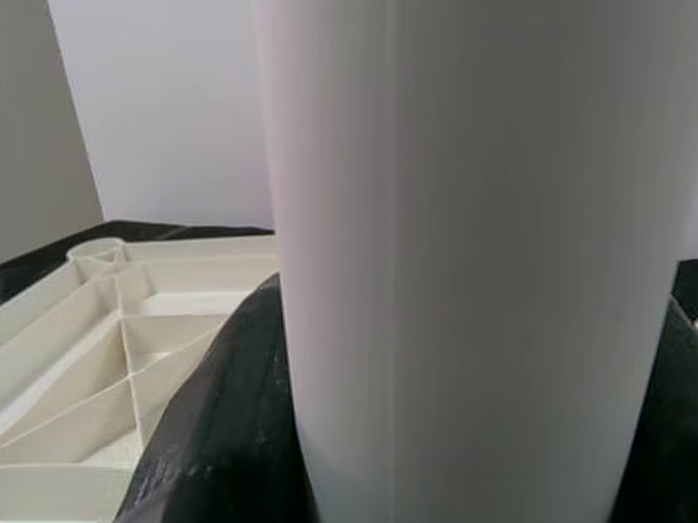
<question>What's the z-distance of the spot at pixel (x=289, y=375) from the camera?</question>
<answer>From the viewpoint of this photo, the spot at pixel (x=289, y=375) is 6 cm away.</answer>
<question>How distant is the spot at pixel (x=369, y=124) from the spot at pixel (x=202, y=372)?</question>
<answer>The spot at pixel (x=369, y=124) lies at a distance from the spot at pixel (x=202, y=372) of about 3 cm.</answer>
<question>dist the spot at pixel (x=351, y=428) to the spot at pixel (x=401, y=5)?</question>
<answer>The spot at pixel (x=351, y=428) and the spot at pixel (x=401, y=5) are 4 cm apart.</answer>
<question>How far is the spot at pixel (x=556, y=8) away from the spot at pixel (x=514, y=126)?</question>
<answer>The distance from the spot at pixel (x=556, y=8) to the spot at pixel (x=514, y=126) is 1 cm.</answer>
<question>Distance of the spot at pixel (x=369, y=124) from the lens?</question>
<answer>The spot at pixel (x=369, y=124) is at a depth of 5 cm.</answer>
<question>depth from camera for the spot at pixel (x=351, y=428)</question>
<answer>The estimated depth of the spot at pixel (x=351, y=428) from the camera is 6 cm.</answer>
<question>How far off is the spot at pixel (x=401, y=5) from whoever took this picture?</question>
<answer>The z-distance from the camera to the spot at pixel (x=401, y=5) is 5 cm.</answer>
